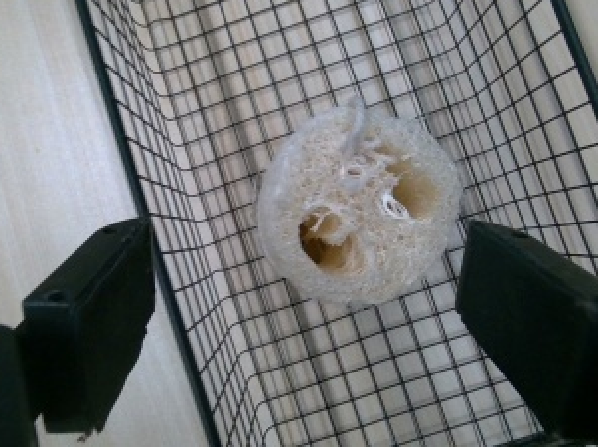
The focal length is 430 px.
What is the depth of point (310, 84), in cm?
21.5
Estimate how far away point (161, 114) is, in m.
0.22
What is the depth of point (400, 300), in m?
0.21
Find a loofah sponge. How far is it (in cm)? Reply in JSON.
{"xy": [358, 197], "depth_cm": 12.9}
